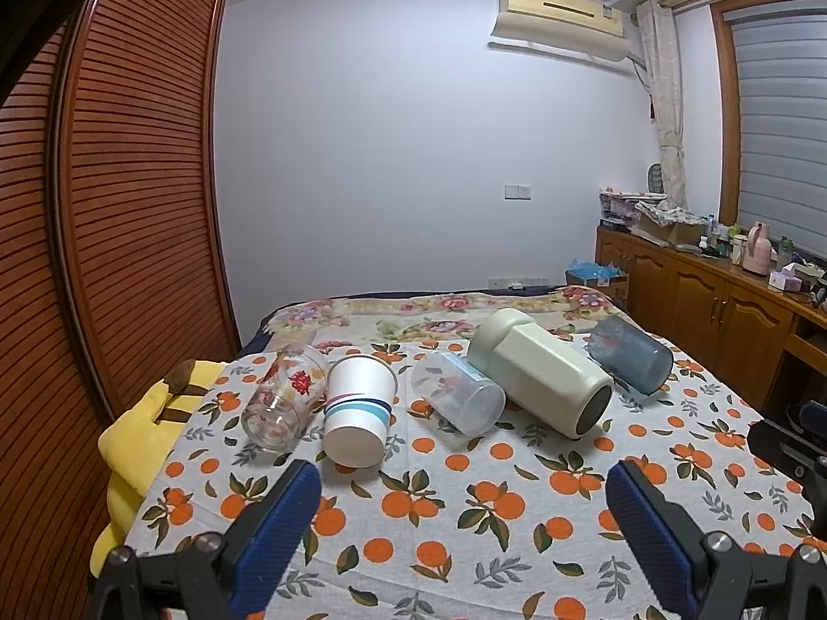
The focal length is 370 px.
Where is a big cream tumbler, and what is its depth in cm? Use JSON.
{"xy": [540, 374], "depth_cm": 32.6}
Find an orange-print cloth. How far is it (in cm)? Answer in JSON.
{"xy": [469, 562], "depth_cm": 22.0}
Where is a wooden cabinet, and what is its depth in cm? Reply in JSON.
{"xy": [708, 299], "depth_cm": 140.6}
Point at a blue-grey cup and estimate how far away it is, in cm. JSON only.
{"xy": [633, 353], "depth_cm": 40.1}
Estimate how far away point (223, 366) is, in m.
0.594
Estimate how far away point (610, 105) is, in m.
1.883
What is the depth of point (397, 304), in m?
1.440
